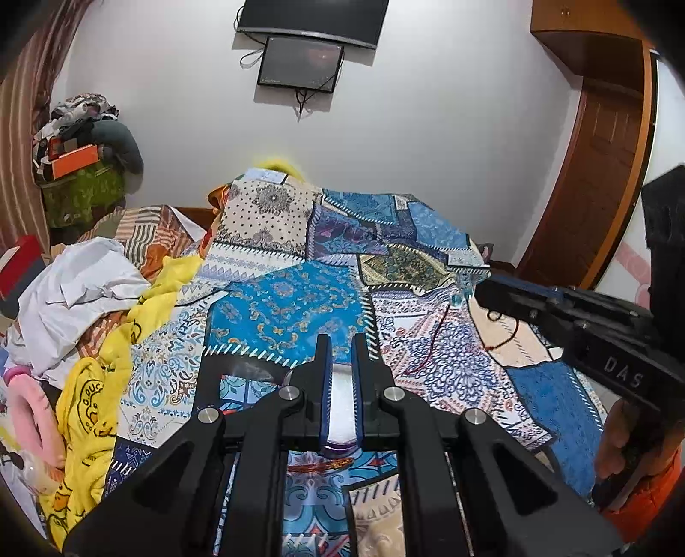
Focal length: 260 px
> Is the surface at 266,308 less than 50 centimetres away from where the picture was taken? Answer yes or no.
Yes.
> Is the gap between the camera and the surface at 296,420 smaller than 10 centimetres? Answer yes or no.
Yes.
> The surface at 171,135 vs the surface at 224,381: how much deeper into the scene is the first?
86.5 centimetres.
